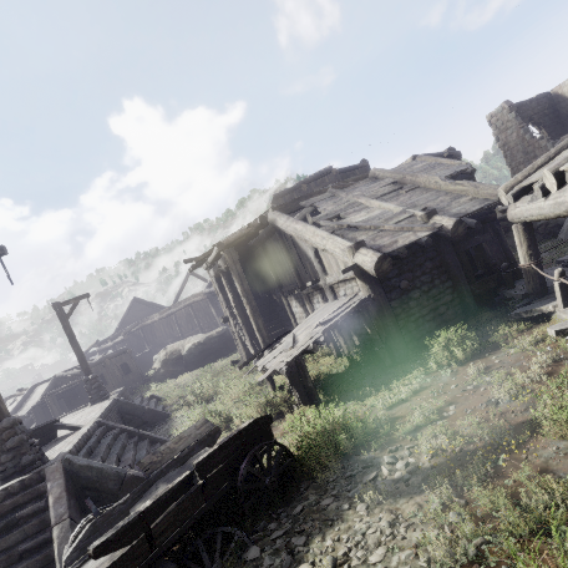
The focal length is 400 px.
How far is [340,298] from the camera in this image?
1222cm

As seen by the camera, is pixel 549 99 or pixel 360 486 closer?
pixel 360 486

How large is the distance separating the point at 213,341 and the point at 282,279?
13025 mm

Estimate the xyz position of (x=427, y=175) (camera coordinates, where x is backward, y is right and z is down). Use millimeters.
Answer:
(-13666, 5016, -3776)

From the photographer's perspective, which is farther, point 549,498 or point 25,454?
point 25,454

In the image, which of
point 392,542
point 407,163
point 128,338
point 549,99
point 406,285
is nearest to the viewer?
point 392,542

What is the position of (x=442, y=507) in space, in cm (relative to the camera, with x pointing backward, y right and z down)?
(-433, 178, 250)

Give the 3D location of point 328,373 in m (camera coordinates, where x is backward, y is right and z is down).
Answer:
(-11.79, 1.34, 2.66)

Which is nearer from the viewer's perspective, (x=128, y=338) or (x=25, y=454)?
(x=25, y=454)

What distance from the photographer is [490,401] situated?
6.10m

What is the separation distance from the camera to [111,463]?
8.76 m

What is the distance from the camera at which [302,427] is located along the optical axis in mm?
6964

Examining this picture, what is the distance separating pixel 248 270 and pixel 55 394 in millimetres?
17176

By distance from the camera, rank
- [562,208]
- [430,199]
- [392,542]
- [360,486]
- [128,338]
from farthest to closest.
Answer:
[128,338] > [430,199] > [562,208] > [360,486] > [392,542]

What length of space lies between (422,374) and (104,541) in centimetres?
648

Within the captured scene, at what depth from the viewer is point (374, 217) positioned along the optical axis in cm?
1231

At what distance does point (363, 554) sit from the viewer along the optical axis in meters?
4.17

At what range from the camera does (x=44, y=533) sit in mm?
7064

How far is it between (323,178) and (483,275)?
645 inches

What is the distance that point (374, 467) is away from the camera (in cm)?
575

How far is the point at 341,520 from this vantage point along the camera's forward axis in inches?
194

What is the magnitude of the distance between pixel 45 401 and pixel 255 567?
27056 mm

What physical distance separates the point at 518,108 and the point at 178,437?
102 feet
